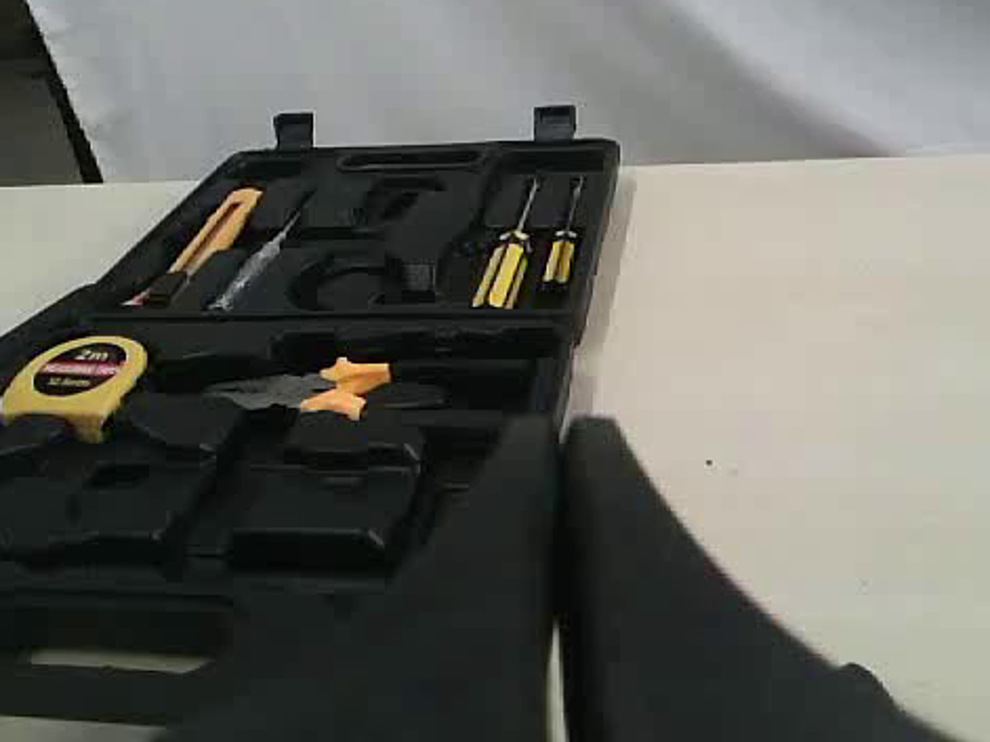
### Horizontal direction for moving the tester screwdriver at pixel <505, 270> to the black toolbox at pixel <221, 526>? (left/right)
left

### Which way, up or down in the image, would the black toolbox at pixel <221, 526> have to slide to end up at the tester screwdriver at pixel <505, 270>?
up

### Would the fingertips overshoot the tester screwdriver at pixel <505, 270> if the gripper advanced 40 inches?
Yes

